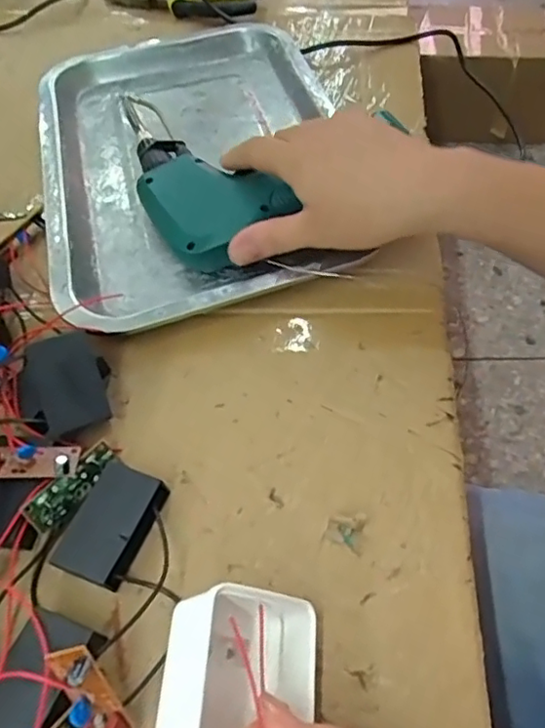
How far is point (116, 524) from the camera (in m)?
0.26
